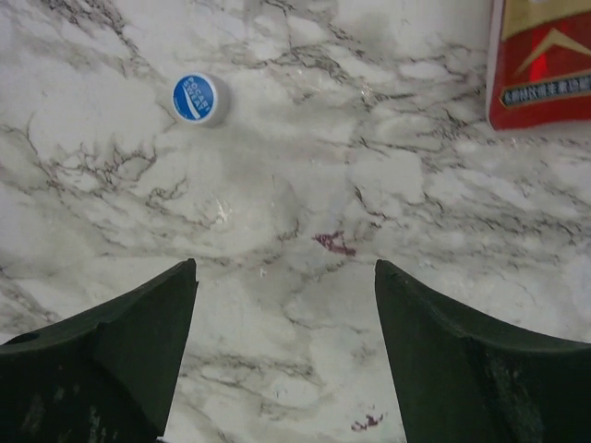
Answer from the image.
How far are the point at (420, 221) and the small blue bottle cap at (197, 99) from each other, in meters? A string stretched from the point at (420, 221) to the small blue bottle cap at (197, 99) would measure 0.147m.
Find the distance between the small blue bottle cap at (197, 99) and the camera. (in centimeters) Seen from the camera, the small blue bottle cap at (197, 99) lies at a depth of 20.4cm.
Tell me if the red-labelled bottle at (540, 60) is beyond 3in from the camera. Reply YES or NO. YES
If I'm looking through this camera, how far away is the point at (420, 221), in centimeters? The camera is separated from the point at (420, 221) by 21.3cm.
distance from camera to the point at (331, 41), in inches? Looking through the camera, the point at (331, 41) is about 7.8in away.
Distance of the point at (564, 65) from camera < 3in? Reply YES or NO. NO
